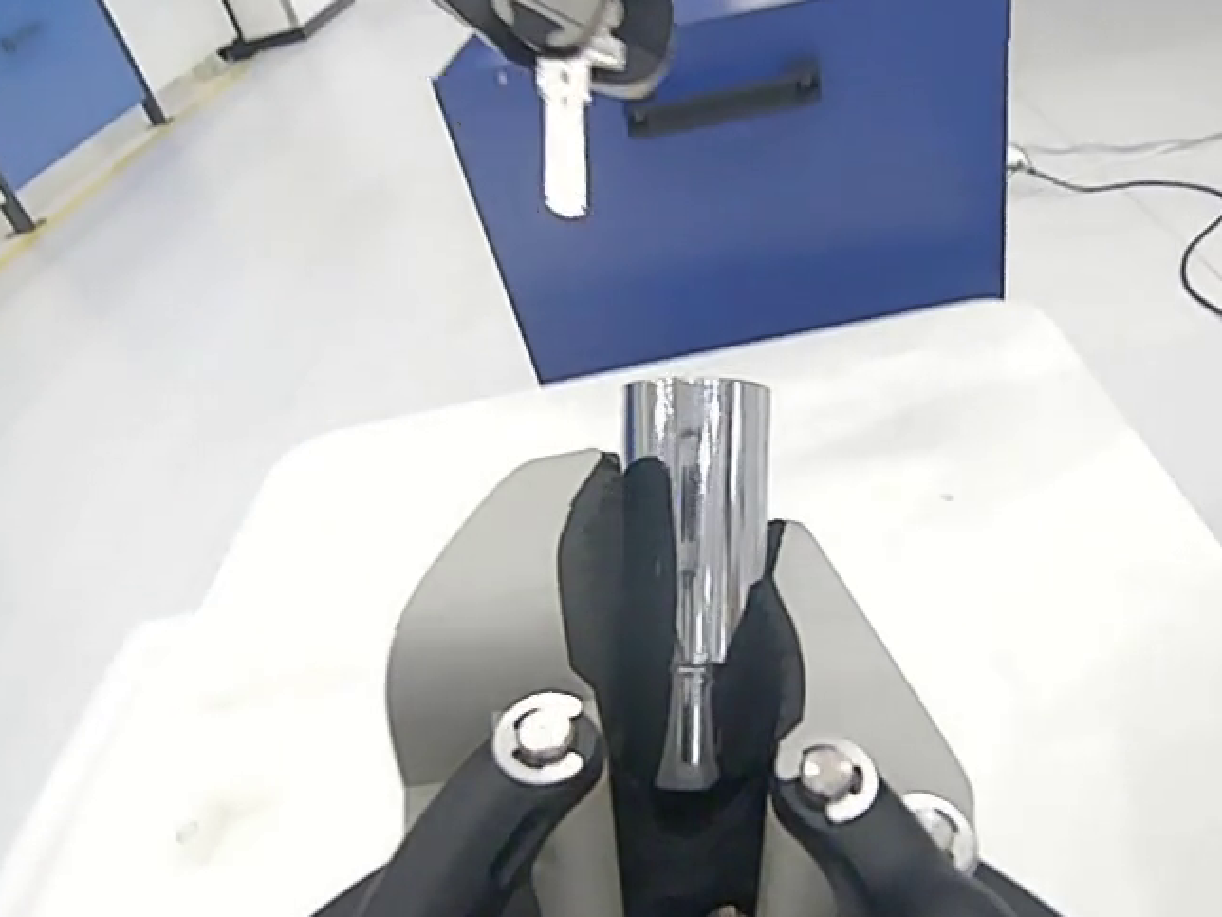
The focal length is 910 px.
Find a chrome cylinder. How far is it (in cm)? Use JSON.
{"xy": [697, 479], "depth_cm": 11.3}
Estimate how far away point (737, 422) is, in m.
0.11
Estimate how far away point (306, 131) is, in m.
3.96
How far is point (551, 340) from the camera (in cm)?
77.1
